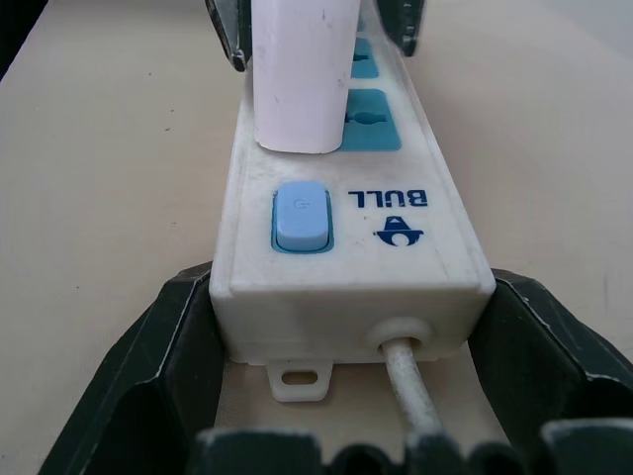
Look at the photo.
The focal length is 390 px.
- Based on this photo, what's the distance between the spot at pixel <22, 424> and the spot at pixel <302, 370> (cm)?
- roughly 6.1 cm
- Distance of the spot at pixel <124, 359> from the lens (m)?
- roughly 0.060 m
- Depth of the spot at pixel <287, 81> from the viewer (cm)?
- roughly 8.5 cm
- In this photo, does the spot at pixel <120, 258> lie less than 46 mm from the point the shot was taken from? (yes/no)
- no
